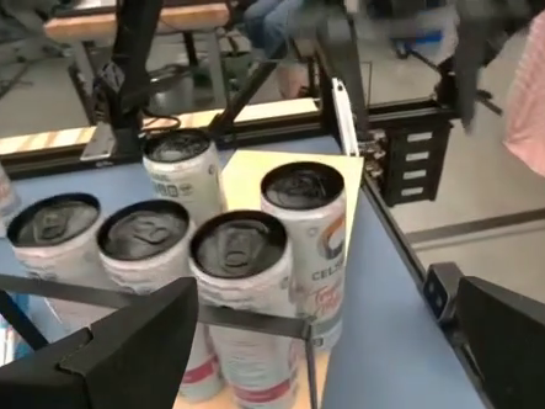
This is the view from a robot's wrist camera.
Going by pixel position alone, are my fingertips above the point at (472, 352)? Yes.
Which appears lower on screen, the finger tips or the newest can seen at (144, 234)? The finger tips.
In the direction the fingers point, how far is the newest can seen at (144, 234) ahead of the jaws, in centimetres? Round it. Approximately 11 centimetres.
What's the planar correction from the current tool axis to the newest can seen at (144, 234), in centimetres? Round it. Left: 9 centimetres and down: 3 centimetres.
